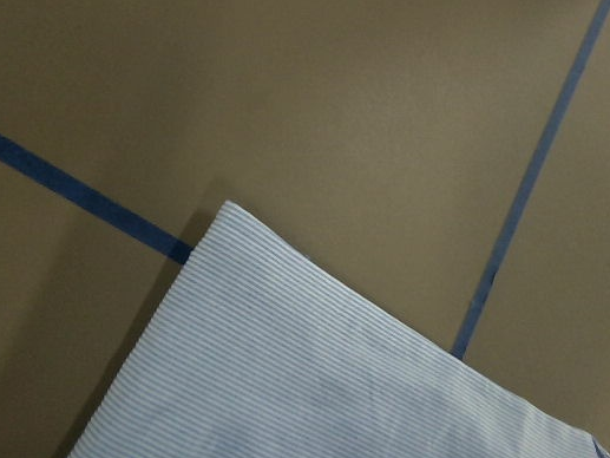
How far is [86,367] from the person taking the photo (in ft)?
0.809

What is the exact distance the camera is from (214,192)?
27.2cm

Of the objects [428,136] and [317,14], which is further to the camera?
[428,136]

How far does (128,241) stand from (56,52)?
0.091 m

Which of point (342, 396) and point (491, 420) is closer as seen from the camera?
point (342, 396)

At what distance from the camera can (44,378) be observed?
0.786ft

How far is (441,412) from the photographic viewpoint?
0.318 m

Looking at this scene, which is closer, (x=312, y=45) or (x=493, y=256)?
(x=312, y=45)

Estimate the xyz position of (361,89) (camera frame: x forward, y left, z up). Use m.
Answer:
(0.305, -0.031, 0.078)

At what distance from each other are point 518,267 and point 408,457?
0.134 metres

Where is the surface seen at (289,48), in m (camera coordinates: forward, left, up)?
(0.289, 0.008, 0.095)

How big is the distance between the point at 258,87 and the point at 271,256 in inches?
3.43

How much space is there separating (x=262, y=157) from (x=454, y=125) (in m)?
0.123

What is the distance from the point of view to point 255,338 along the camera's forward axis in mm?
272

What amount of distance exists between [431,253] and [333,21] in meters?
0.141

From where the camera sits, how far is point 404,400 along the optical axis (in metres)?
0.308

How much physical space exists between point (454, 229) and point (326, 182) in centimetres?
8.7

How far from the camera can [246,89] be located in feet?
0.917

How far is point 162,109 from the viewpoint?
0.263m

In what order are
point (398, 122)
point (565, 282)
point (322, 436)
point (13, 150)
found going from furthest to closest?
point (565, 282), point (398, 122), point (322, 436), point (13, 150)

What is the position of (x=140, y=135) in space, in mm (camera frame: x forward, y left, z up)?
(259, 78, 45)

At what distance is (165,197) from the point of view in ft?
0.861

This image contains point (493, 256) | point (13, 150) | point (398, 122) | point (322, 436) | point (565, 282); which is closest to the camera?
point (13, 150)
